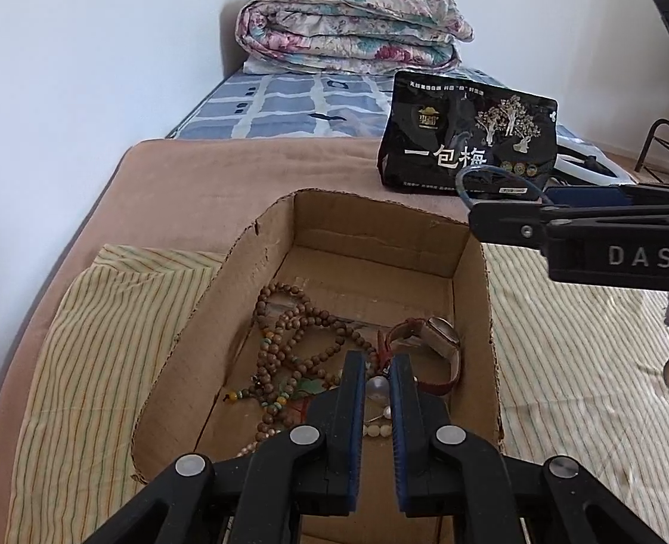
**For this image, determine the depth of the wooden beads @ (290, 339). (Unit: meters) Roughly is fine. Digits only.**
0.26

**What's the depth to point (423, 513)? (Unit: meters) Roughly is fine. Digits only.**
0.06

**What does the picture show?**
A black gripper reaches over an open cardboard box holding beaded strings and a wristwatch, set on a bed with striped fabric and folded floral bedding behind.

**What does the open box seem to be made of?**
It seems to be made of brown cardboard.

**Say how far point (195, 11) is from the wooden beads @ (290, 339). (Unit: meters) Roughly is fine. Digits only.**
0.83

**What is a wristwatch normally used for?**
It is worn on the wrist to tell the time.

